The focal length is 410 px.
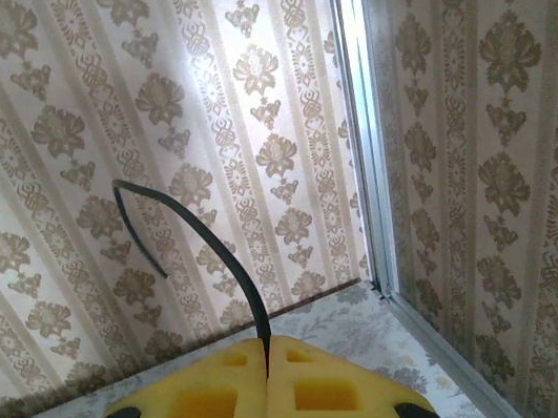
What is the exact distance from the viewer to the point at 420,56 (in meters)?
0.488

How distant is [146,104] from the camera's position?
55.2 cm

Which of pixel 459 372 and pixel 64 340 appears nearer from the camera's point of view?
pixel 459 372

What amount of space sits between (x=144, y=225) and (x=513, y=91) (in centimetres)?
50.2

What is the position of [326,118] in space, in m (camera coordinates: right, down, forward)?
(0.074, -0.143, 0.648)

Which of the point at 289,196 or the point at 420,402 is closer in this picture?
the point at 420,402

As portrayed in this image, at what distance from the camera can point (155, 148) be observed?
1.902 ft

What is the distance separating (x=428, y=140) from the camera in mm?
536

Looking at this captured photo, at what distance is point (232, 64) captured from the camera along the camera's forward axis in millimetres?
567

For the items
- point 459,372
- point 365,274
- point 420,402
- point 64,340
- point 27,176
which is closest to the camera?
point 420,402

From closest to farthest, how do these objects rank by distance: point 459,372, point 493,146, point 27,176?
point 493,146 → point 27,176 → point 459,372

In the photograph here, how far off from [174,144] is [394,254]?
0.435m

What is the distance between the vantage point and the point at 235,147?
24.37 inches

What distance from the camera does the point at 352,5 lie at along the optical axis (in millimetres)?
558

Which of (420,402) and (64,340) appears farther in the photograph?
(64,340)

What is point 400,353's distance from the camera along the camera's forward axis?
2.072 feet

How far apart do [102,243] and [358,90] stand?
17.61 inches

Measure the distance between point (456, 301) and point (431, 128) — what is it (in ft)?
0.867

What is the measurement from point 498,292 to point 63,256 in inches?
23.52

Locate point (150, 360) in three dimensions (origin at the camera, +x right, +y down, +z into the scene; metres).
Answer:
(-0.229, 0.271, 0.724)

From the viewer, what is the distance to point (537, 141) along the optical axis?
37.6 cm

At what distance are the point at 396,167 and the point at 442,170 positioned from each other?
0.112 m

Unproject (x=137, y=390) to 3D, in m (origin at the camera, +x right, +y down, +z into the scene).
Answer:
(-0.237, 0.302, 0.674)
